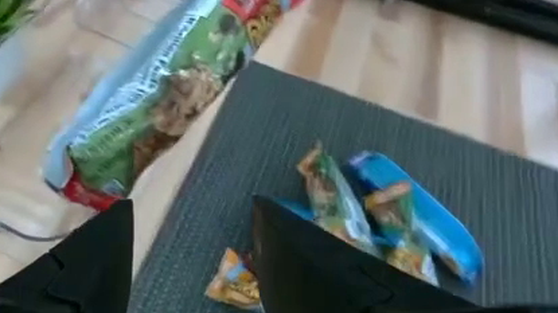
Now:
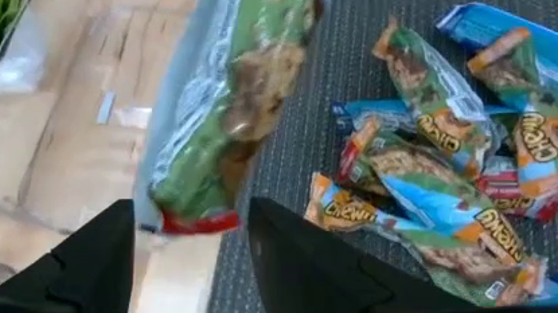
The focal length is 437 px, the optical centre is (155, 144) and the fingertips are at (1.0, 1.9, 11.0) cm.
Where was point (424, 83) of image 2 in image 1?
[331, 202]
